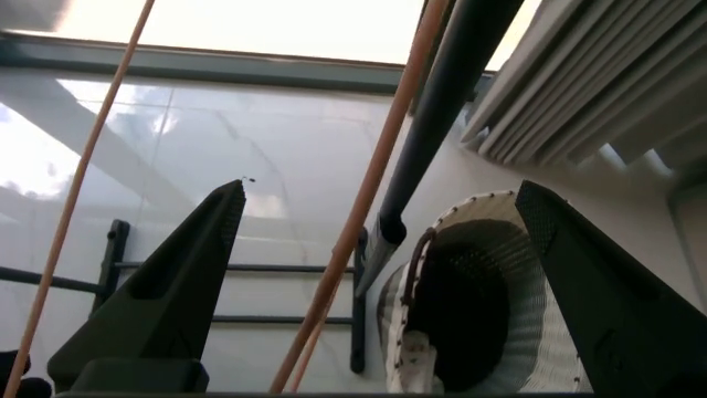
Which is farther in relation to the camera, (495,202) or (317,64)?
(317,64)

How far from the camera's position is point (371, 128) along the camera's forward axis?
1233 mm

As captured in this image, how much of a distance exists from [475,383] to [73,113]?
1.48m

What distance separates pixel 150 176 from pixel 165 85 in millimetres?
339

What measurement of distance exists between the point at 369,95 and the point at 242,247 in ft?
2.21

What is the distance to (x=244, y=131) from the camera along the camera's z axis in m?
1.20

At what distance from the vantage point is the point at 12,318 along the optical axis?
3.222ft

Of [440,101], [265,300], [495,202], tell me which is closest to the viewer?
[440,101]

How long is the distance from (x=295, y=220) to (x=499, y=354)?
0.67 m

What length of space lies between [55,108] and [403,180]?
1417 mm

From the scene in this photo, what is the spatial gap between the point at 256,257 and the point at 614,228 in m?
1.17

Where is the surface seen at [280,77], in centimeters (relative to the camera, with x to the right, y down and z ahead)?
(-25.6, -41.9, 122.5)

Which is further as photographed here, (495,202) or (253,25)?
(253,25)

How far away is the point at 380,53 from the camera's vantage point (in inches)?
48.18

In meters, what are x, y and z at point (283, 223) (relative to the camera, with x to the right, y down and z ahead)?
(-0.221, 0.074, 1.114)

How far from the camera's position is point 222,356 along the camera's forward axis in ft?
3.24

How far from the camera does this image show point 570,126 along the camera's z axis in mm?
1031

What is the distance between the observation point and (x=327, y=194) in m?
1.15

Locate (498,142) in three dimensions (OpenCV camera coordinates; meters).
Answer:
(0.464, -0.187, 1.151)

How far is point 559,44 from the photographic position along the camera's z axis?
79.2 cm

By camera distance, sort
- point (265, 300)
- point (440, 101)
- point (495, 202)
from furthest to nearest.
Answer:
point (265, 300) > point (495, 202) > point (440, 101)

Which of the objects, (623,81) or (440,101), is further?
(623,81)

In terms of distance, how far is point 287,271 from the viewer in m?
1.06
